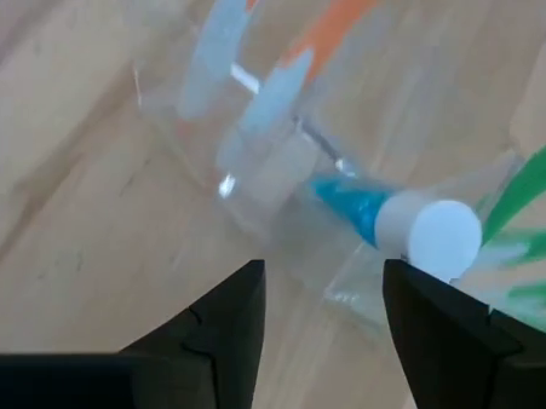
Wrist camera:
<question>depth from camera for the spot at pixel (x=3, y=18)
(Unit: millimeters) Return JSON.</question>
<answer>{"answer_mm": 169}</answer>
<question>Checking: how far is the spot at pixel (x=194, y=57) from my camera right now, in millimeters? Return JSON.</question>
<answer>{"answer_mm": 188}</answer>
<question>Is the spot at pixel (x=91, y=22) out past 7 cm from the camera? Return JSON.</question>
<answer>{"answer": true}</answer>
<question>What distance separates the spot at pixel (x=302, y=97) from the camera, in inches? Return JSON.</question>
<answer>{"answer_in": 7.8}</answer>
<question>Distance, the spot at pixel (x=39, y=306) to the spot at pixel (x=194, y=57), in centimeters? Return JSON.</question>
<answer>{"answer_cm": 12.7}</answer>
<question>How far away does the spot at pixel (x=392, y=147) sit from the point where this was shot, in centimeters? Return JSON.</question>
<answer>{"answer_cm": 20.8}</answer>
